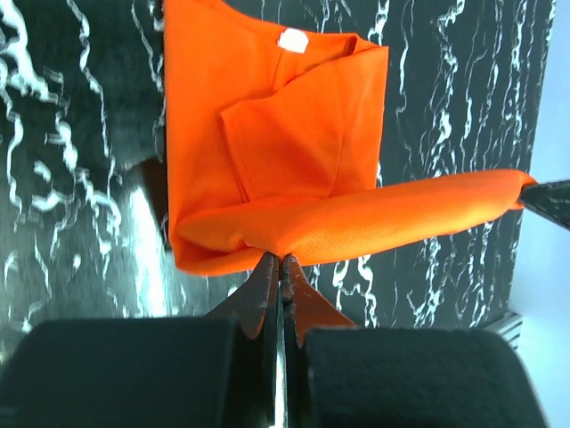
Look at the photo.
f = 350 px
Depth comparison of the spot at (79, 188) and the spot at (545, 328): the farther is the spot at (545, 328).
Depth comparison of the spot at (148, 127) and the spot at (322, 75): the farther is the spot at (322, 75).
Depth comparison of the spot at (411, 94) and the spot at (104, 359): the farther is the spot at (411, 94).
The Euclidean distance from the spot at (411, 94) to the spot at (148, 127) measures 11.8in.
